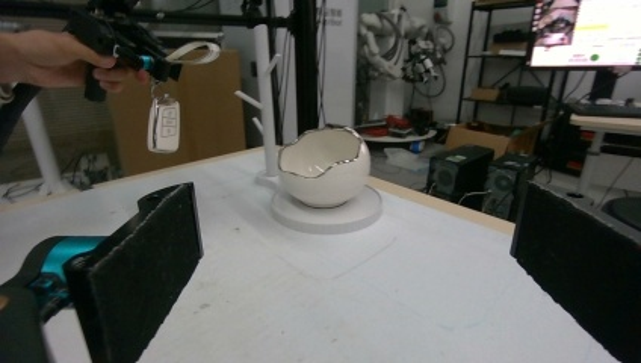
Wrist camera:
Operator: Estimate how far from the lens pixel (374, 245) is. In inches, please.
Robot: 15.7 inches
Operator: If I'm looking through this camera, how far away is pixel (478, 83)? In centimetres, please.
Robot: 306.4 centimetres
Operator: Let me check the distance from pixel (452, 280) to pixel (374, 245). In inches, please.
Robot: 3.8 inches
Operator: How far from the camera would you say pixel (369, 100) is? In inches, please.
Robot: 126.8 inches
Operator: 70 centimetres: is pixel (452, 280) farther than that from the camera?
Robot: no
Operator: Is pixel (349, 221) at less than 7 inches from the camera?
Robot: no
